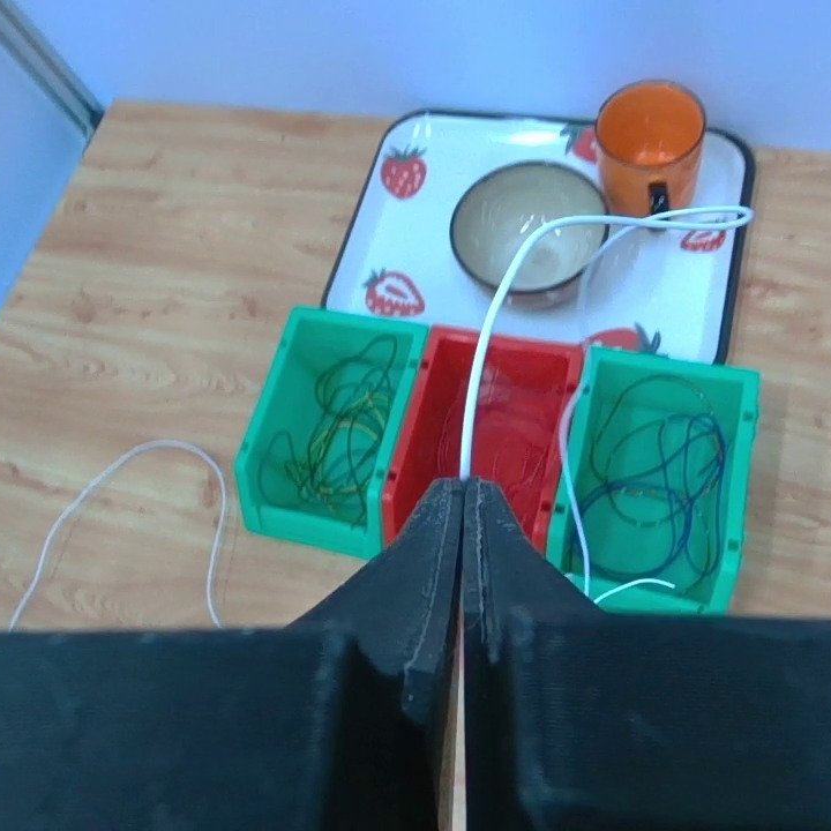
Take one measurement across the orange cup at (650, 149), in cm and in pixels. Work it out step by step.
True span ≈ 11.0 cm
Edge pixels: (650, 81), (650, 214)
Apparent span = 214 − 81 = 133 px
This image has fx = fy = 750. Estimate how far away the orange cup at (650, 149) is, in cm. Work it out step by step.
Depth = focal length × true span ÷ apparent span = 750 × 11.0 ÷ 133 = 62.0 cm
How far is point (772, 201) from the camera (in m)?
0.647
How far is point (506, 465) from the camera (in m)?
0.601
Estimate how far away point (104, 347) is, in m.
0.733
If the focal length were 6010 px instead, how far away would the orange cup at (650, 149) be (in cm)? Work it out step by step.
Depth = focal length × true span ÷ apparent span = 6010 × 11.0 ÷ 133 = 497.1 cm
